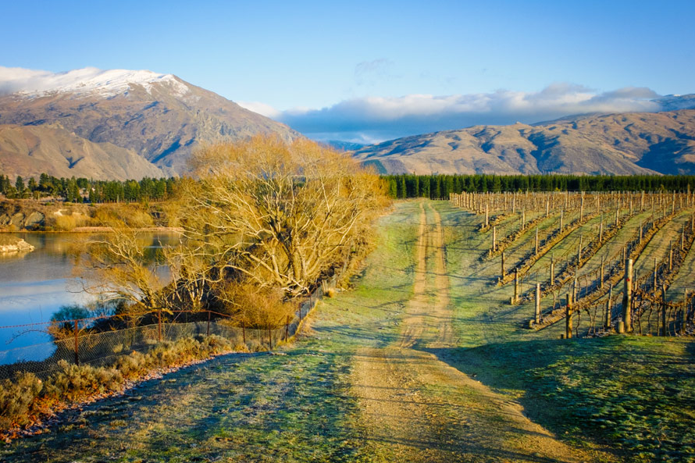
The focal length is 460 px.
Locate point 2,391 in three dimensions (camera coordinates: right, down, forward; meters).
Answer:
(-7.30, 3.39, 9.72)

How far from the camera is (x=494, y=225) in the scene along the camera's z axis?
44.9 meters

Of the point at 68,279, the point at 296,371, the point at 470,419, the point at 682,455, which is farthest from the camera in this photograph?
the point at 68,279

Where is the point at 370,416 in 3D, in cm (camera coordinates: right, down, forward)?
(51, 410, 1026)

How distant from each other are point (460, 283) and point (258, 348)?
21.0 meters

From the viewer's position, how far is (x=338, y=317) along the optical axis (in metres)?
26.2

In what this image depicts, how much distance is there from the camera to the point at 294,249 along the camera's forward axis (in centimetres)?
3169

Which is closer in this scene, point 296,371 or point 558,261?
point 296,371

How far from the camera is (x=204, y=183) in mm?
30913

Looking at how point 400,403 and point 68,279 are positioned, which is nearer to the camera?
point 400,403

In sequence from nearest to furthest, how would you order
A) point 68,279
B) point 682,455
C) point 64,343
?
1. point 682,455
2. point 64,343
3. point 68,279

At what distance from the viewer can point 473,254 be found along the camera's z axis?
136ft

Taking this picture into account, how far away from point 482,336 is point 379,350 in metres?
6.84

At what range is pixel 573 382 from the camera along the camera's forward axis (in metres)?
12.5

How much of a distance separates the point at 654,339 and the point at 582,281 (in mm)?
17233

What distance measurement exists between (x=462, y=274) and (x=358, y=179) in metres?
13.7

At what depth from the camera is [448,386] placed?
13.3 m

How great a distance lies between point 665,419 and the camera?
9440mm

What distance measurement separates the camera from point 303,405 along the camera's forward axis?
35.9 feet

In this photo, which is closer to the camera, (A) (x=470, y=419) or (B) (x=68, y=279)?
(A) (x=470, y=419)

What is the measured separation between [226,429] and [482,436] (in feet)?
16.5

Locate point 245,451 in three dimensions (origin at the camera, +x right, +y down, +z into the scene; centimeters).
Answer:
(-178, 384, 805)

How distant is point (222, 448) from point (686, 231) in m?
45.5
